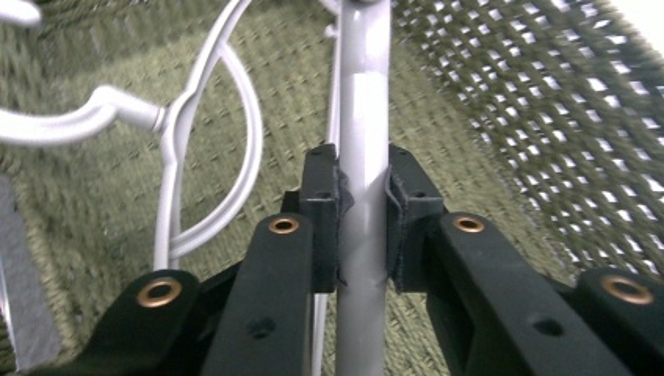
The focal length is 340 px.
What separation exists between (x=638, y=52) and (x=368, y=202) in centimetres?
13.9

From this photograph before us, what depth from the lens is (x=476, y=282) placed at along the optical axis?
6.1 cm

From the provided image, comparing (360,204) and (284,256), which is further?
(360,204)

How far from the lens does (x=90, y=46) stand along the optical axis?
245 millimetres

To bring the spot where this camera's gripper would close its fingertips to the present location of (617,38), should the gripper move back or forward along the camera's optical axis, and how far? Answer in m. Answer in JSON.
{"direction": "forward", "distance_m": 0.033}

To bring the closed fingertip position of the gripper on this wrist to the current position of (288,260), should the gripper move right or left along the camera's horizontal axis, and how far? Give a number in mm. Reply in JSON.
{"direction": "left", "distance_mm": 18}

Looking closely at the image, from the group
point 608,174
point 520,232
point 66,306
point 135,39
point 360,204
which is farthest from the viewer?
point 135,39

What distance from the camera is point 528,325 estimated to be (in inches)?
2.04

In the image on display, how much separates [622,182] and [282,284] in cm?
18.9

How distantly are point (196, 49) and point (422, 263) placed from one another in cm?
24.0

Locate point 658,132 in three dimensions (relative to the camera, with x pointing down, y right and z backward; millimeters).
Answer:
(-24, 142, -147)

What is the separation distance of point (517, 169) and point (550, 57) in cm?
7.8

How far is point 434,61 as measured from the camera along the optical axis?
25.2 centimetres

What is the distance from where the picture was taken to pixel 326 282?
88 millimetres

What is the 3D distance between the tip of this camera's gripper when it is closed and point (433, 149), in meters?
0.15

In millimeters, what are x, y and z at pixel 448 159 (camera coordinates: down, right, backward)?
(-21, 82, -239)

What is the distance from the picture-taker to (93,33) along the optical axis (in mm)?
248

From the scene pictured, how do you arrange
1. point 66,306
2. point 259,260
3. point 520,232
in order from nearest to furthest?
point 259,260, point 66,306, point 520,232

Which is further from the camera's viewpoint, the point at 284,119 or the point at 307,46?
the point at 307,46

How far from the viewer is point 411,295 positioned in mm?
214

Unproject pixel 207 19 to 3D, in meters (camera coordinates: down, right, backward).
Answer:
(-0.130, -0.096, -0.260)

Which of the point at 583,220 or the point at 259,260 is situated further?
the point at 583,220

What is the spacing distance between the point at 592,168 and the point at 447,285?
158 mm

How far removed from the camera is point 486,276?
0.203 feet

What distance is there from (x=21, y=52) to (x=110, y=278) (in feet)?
0.49

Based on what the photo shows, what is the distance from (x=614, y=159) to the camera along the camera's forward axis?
0.17m

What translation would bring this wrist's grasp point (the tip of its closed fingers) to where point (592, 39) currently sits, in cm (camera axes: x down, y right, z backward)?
(-6.9, 10.8, -4.1)
